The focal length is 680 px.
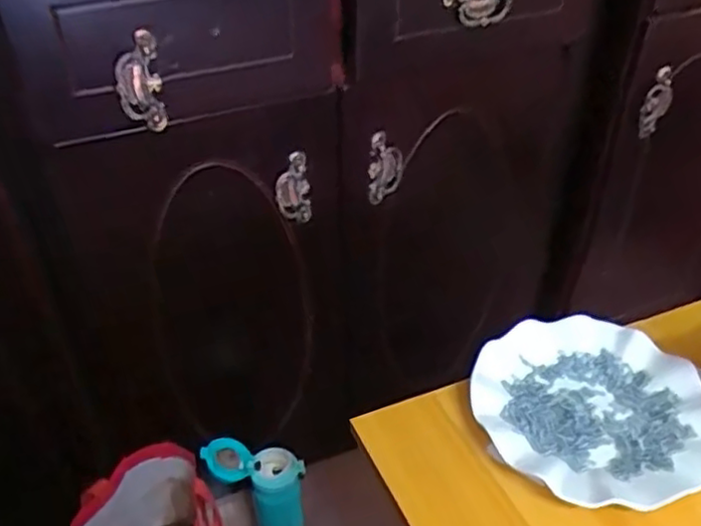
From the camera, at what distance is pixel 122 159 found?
0.639m

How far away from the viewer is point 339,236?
81.7 centimetres

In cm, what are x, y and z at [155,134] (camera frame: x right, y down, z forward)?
(-18.0, -11.8, 63.5)

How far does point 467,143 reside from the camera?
816 mm

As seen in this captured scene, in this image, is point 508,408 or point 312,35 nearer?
point 508,408

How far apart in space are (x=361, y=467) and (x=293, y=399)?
212mm

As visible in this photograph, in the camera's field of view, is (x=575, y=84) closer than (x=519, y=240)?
Yes

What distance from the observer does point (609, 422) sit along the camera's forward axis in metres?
0.533

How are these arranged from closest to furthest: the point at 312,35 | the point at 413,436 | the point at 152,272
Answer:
the point at 413,436, the point at 312,35, the point at 152,272

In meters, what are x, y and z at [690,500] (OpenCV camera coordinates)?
(0.241, 0.168, 0.481)

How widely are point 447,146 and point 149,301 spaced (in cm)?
39.4

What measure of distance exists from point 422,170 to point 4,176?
0.447m

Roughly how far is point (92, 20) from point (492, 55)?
0.415 metres

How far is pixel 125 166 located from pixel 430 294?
0.442 meters

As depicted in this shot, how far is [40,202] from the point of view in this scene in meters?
0.623

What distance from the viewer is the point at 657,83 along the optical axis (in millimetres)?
840

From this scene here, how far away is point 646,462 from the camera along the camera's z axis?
0.497 m

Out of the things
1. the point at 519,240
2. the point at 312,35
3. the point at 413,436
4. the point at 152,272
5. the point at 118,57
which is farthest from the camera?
the point at 519,240

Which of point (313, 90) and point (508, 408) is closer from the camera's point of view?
point (508, 408)

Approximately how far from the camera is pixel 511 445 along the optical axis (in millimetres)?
504

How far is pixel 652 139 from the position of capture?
0.912 metres

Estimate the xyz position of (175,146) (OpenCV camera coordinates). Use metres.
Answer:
(-0.167, -0.110, 0.653)

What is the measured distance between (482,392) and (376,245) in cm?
33.3
